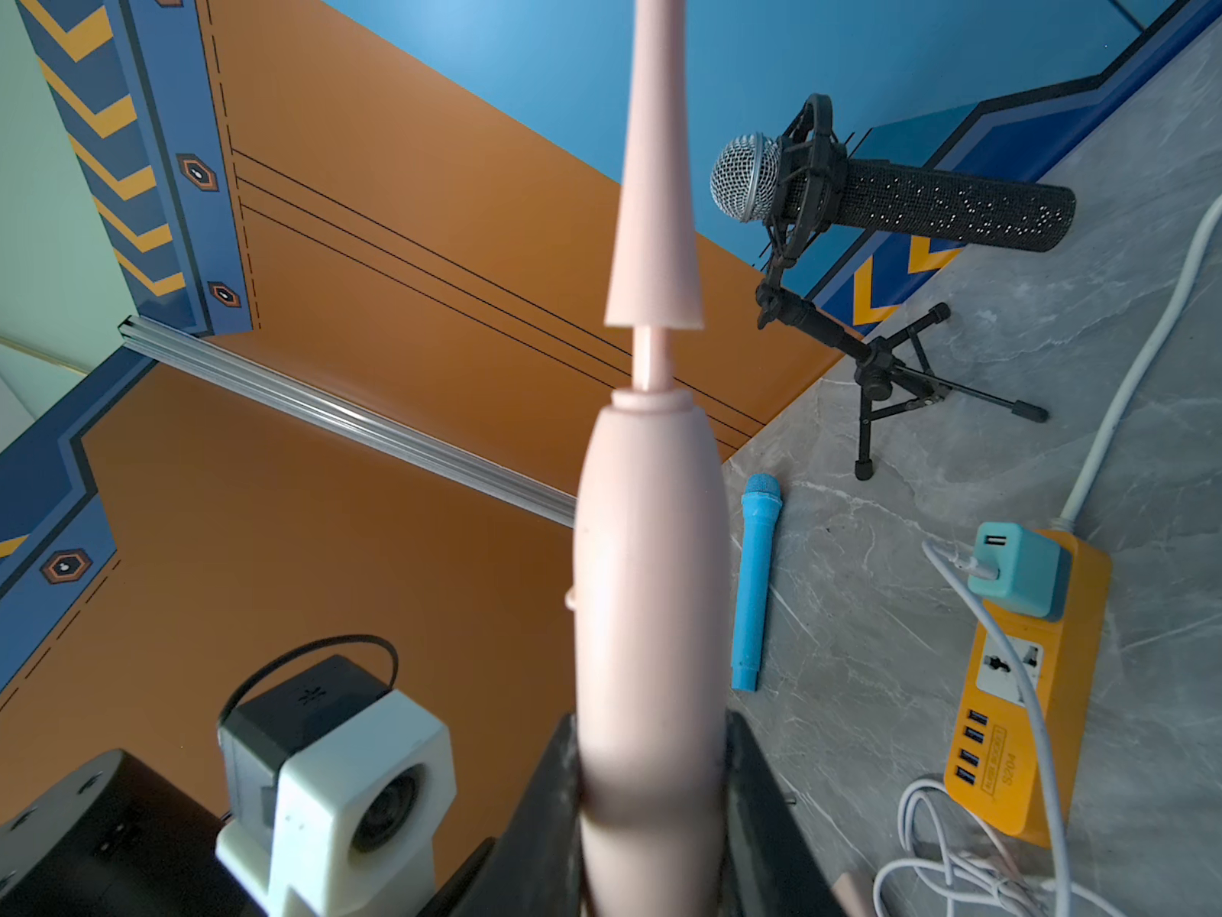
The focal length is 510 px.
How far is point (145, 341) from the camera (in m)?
0.809
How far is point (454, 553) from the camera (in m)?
0.918
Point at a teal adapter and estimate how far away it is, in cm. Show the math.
Pixel: (1032, 562)
Edges: (1012, 611), (1028, 530)
Apparent span = √((1028 - 1012)² + (611 - 530)²) = 83 px
Physical span ≈ 4.2 cm
Distance = focal length × physical span / apparent span = 510 × 4.2 / 83 = 25.8 cm
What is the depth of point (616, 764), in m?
0.066
